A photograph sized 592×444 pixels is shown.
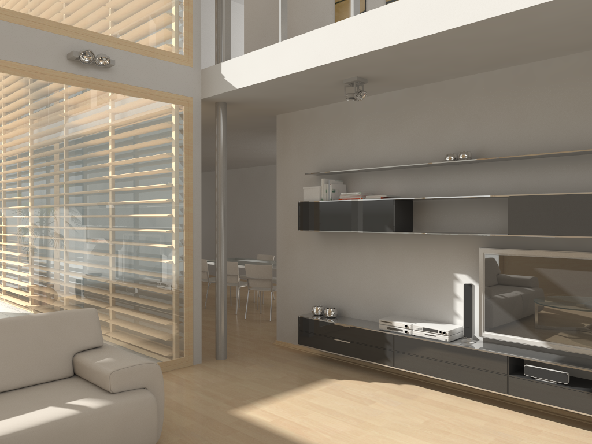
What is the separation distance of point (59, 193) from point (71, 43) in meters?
1.27

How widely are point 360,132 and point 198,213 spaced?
184cm

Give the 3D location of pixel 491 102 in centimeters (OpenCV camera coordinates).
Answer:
(161, -99, 423)

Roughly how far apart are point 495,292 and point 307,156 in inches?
98.8

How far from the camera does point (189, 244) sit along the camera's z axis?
16.9ft

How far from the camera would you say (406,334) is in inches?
178

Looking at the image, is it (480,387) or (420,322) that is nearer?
(480,387)

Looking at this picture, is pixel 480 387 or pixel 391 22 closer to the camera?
pixel 391 22

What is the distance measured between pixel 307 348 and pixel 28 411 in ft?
10.9

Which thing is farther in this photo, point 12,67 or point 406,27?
point 12,67

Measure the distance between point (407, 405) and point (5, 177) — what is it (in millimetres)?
3605

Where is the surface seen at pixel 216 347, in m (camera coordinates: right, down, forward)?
(-0.84, 1.32, 5.39)

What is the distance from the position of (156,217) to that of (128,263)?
508 millimetres

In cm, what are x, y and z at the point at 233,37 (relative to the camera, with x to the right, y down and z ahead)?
(-113, -332, 925)

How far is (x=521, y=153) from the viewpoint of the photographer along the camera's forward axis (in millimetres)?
4060

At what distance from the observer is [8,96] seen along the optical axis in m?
3.96

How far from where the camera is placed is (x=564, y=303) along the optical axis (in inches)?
148

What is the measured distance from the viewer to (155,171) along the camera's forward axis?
4.87m

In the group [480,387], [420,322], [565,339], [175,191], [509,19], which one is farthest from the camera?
[175,191]

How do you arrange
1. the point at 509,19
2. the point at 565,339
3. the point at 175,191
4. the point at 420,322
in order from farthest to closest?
the point at 175,191 > the point at 420,322 > the point at 565,339 > the point at 509,19

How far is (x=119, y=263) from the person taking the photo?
4.62m

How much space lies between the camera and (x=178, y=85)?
5044mm

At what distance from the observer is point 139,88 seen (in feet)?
15.6
